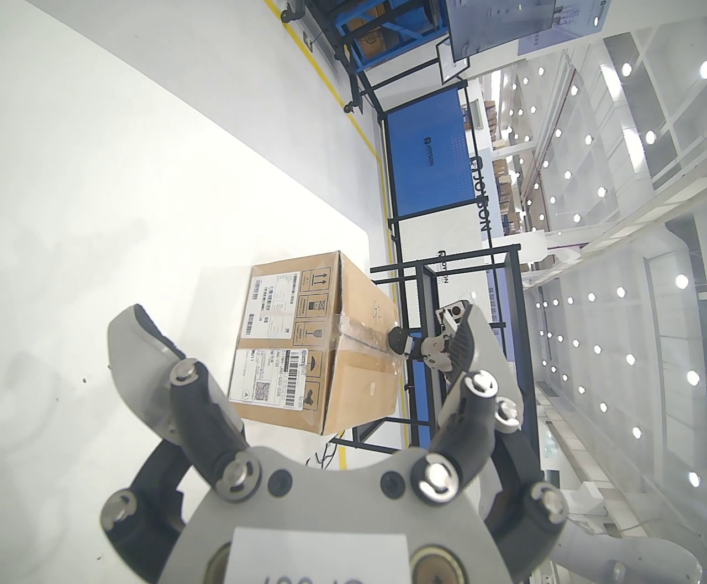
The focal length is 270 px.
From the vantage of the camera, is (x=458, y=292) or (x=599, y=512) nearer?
(x=458, y=292)

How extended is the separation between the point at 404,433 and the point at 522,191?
5251 mm

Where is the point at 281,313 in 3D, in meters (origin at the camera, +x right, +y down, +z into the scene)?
(-0.081, 0.023, 0.379)

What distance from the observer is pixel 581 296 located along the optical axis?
16.499 ft

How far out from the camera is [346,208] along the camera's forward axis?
2341mm

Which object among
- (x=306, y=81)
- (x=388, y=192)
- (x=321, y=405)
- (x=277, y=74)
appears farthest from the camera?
(x=388, y=192)

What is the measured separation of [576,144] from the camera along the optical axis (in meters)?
4.173

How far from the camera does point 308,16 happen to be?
205.9 cm

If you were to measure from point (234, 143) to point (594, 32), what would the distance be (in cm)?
432.4

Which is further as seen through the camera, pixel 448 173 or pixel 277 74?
pixel 448 173

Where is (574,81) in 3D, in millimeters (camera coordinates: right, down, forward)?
(3776, -3440, 3807)

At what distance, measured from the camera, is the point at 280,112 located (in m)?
1.613

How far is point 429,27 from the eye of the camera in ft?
7.892

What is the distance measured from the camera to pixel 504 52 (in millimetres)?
2660

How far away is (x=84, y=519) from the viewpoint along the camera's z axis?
0.697ft

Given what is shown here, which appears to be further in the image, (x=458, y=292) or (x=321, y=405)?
(x=458, y=292)

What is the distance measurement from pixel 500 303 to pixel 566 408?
174.40 inches

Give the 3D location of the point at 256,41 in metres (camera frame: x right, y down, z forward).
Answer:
(-0.481, -1.504, 1.470)

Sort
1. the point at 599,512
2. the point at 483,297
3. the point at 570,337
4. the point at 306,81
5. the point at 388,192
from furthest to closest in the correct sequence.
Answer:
1. the point at 570,337
2. the point at 599,512
3. the point at 388,192
4. the point at 483,297
5. the point at 306,81

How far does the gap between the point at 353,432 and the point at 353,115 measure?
9.744ft

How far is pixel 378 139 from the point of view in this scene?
3.461 metres

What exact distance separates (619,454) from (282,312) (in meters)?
6.962

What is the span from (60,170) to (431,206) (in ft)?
11.371
